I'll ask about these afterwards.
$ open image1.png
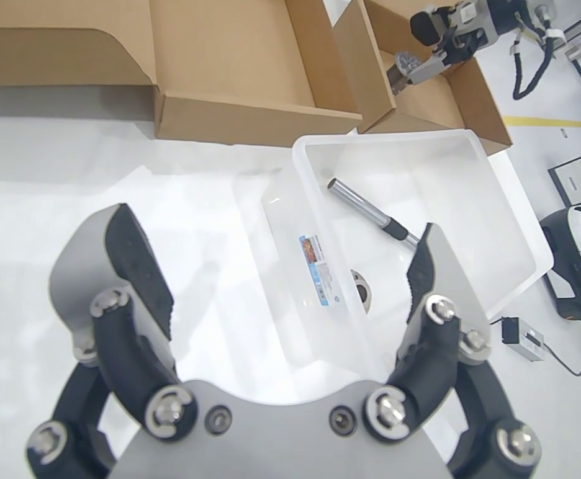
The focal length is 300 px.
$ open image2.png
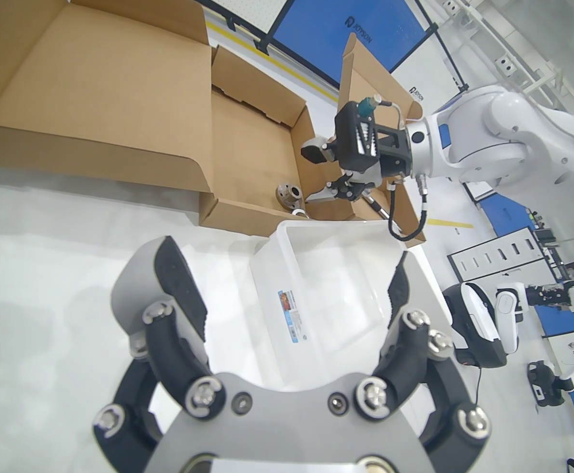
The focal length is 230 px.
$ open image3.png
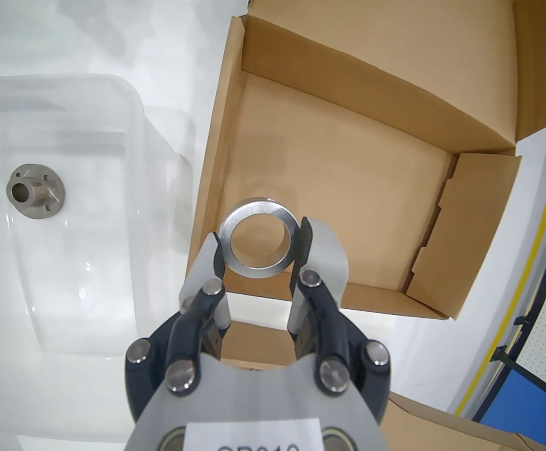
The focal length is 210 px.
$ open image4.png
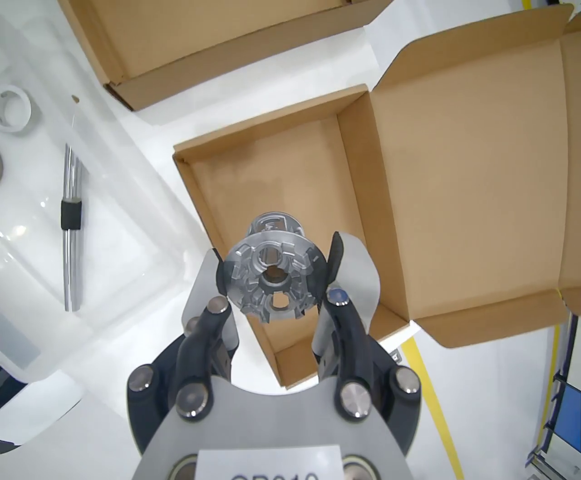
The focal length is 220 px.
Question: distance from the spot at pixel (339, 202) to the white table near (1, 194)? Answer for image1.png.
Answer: The distance is about 32.4 centimetres.

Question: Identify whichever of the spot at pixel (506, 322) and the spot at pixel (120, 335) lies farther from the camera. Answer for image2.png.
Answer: The spot at pixel (506, 322), I'd say.

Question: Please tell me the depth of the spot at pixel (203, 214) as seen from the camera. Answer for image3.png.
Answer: About 16.7 centimetres.

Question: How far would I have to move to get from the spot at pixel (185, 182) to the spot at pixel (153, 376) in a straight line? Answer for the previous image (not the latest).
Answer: Best guess: 19.3 centimetres.

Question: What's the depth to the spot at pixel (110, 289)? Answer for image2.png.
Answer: Somewhere near 21.5 centimetres.

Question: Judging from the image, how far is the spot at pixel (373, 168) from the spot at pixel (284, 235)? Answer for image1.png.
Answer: Somewhere around 17.6 centimetres.

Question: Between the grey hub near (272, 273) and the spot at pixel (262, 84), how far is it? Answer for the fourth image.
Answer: ~25.0 centimetres

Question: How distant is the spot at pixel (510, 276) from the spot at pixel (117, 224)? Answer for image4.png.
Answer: approx 49.5 centimetres

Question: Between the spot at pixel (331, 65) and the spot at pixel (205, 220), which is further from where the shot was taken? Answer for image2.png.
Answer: That's the spot at pixel (331, 65).

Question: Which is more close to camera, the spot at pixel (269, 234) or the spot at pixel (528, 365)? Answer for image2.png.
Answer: The spot at pixel (269, 234) is closer to the camera.

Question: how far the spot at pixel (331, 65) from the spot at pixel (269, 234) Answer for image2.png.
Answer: About 247.0 centimetres, straight-line.

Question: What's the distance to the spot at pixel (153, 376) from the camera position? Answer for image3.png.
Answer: That's 6.2 centimetres.

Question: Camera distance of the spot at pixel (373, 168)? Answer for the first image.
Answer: 38.1 centimetres from the camera.

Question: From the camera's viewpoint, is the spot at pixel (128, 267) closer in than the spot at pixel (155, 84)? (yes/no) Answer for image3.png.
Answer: No.

